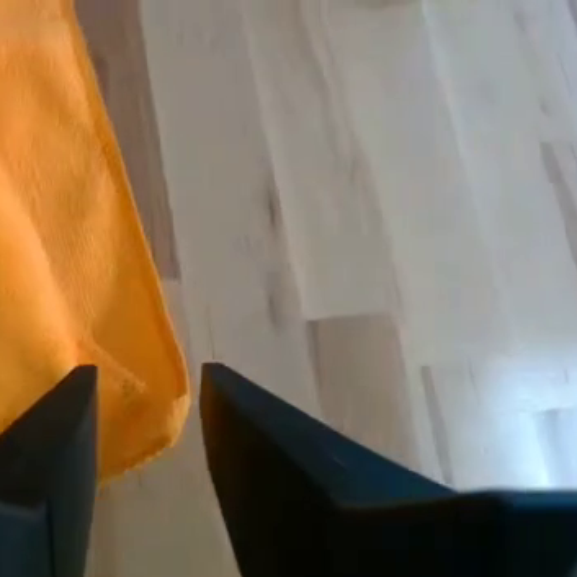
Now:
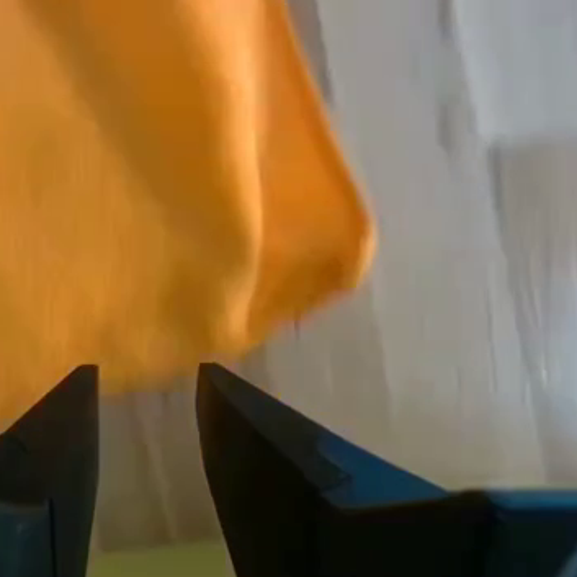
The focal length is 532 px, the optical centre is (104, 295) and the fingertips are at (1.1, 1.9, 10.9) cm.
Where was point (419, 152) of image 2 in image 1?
[250, 323]
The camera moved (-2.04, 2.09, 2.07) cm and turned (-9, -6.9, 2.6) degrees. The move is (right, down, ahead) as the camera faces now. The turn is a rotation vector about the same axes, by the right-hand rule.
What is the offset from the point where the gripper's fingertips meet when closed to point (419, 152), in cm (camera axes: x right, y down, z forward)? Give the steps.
Same point in image 1: (250, 323)
Lens distortion: small
Corrected for the turn = (250, 323) rotated by (9, 6.9, -2.6) degrees = (322, 230)
Disparity in x = 322 - 419 = -97 px
Pixels from centre = 322 - 104 = 218 px
Depth = (focal length * move right - pixels from centre * move ahead) / disparity = (532 * (-2.04) - 218 * 2.07) / (-97) = (-1085.28 - 451.26) / (-97) = -1536.54 / (-97) = 15.8 cm
Right of the camera = (x - centre x) * depth / focal length = (419 - 104) * 15.8 / 532 = 9.4 cm
Down from the camera = (y - centre y) * depth / focal length = (152 - 295) * 15.8 / 532 = -4.2 cm
From the fingertips = (right, down, depth) - fingertips = (9.4, -4.2, 15.8) - (1.1, 1.9, 10.9) = (8.3, -6.1, 4.9) cm
Is that point where the fingertips would close? no
